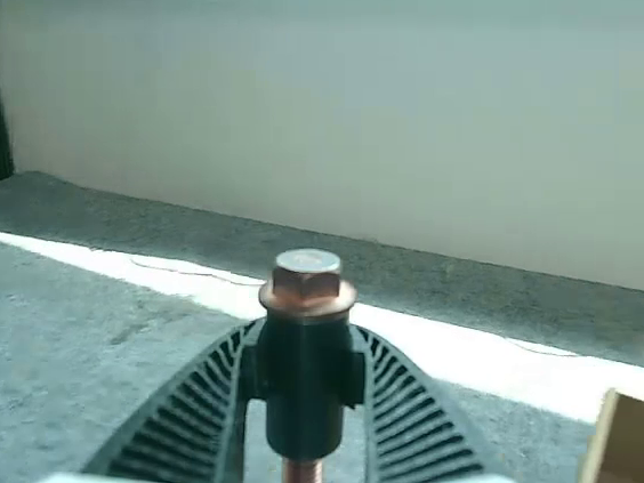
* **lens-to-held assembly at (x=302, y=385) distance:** 11 cm.
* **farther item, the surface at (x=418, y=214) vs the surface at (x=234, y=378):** The surface at (x=418, y=214).
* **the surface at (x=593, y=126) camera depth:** 40 cm.
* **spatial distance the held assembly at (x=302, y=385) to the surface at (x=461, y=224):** 39 cm.
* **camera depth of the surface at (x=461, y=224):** 47 cm.
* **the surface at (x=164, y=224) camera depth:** 57 cm.
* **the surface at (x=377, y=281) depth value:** 45 cm.
